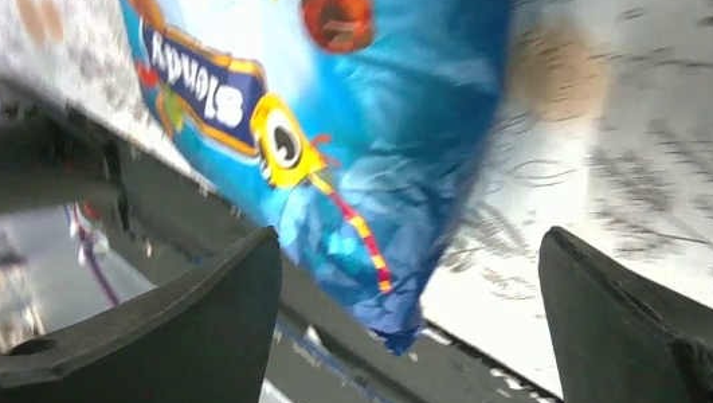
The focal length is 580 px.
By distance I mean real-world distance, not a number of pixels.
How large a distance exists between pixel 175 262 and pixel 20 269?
50.2 centimetres

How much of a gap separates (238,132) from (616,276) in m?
0.143

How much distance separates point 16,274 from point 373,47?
0.829 meters

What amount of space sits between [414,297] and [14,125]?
374 mm

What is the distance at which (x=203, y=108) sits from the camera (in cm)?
22.0

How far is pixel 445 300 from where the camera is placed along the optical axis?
0.744 feet

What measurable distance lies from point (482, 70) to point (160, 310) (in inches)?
3.63

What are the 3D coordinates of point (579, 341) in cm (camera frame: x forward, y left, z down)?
(11.4, -4.5, 2.8)

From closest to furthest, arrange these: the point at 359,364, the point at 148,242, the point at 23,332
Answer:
the point at 359,364 < the point at 148,242 < the point at 23,332

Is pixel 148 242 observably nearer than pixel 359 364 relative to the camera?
No

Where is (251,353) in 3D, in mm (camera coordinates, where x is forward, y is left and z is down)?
(127, 22, 32)

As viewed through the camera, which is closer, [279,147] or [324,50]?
[324,50]

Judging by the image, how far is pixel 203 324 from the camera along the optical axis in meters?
0.099

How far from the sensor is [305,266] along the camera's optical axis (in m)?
0.213

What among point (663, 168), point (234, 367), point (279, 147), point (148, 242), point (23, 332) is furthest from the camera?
point (23, 332)

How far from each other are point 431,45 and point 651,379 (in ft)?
0.298

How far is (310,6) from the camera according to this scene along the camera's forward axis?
15.7 cm

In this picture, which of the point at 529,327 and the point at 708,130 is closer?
the point at 708,130

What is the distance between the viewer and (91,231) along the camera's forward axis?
502 mm

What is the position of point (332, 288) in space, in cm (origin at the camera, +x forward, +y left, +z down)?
(20.4, 0.8, 3.0)

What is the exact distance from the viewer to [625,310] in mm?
88

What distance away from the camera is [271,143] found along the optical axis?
0.196 m

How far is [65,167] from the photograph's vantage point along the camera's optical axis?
0.436 metres
